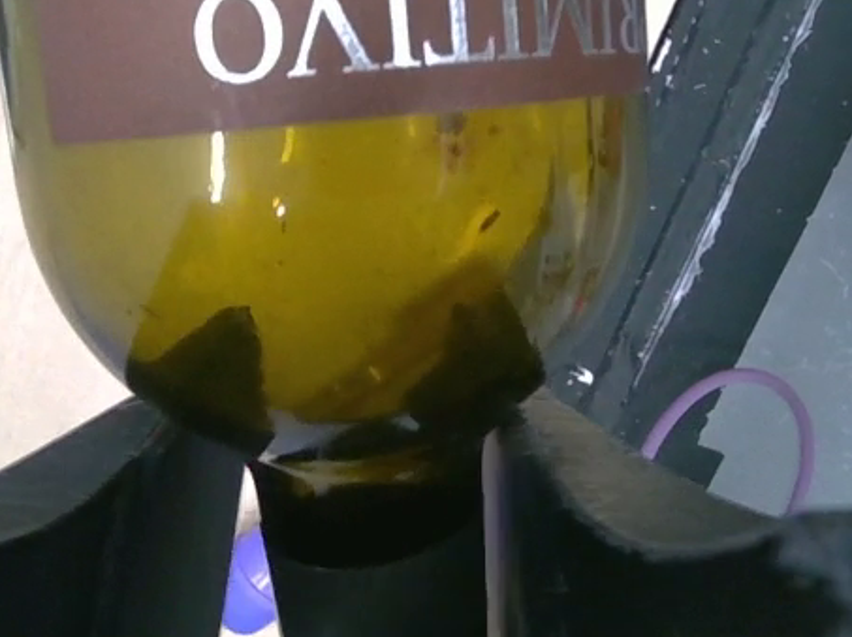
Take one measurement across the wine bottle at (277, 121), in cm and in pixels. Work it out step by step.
Physical size ≈ 7.1 cm
Edge pixels: (12, 121), (642, 121)
Apparent size = 642 − 12 = 630 px
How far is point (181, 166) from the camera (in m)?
0.08
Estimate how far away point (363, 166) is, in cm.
7.6
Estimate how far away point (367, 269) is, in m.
0.08
